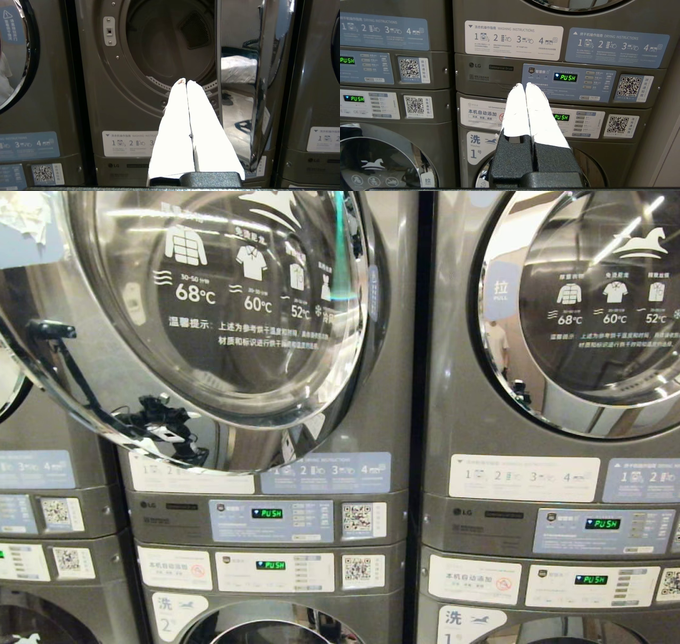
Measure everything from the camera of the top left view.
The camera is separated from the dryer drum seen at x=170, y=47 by 25.7 inches.
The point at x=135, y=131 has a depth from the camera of 22.6 inches.
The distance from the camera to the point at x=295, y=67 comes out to 23.3 inches.
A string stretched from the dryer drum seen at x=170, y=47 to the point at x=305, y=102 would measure 19.8 inches.
